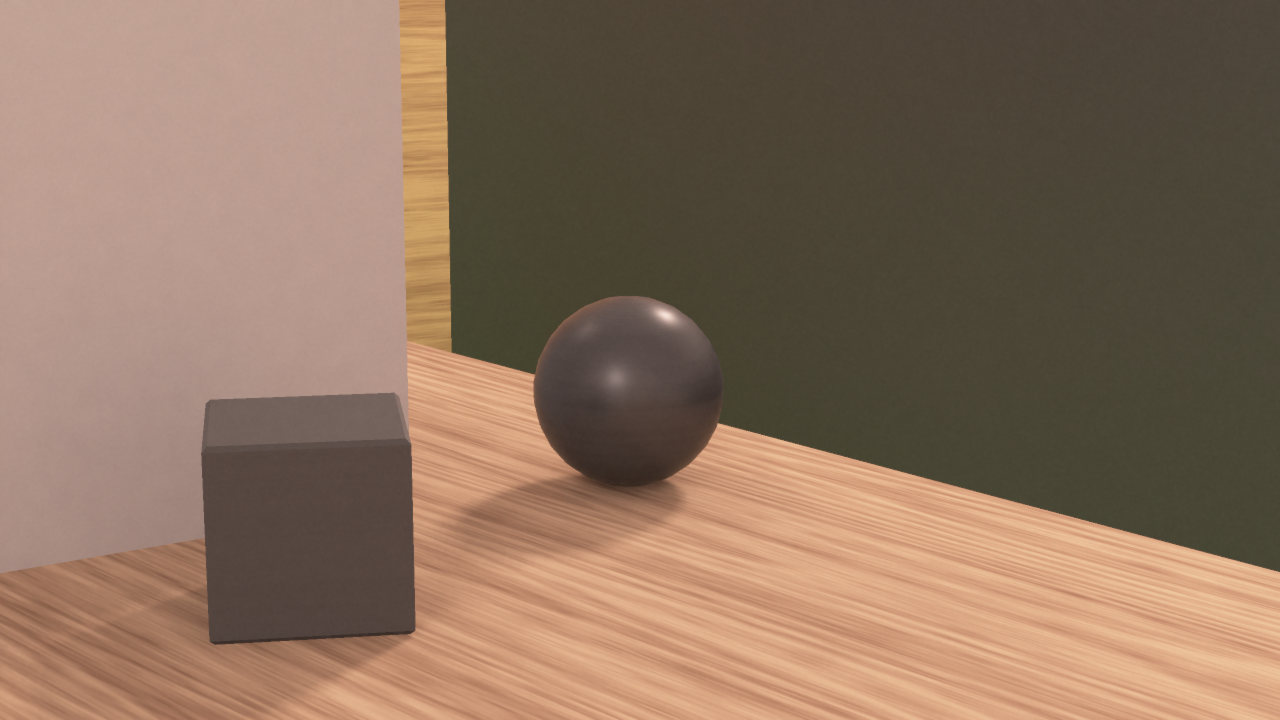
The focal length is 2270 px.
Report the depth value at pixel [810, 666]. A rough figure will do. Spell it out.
Four hundred sixty-four millimetres.
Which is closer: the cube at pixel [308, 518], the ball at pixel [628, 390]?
The cube.
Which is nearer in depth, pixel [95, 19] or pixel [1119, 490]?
Pixel [95, 19].
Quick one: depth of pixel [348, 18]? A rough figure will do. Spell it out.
Five hundred forty-four millimetres.
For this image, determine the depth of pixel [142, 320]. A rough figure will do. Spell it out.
Five hundred thirty millimetres.
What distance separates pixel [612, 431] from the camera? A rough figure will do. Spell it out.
Five hundred sixty-nine millimetres.
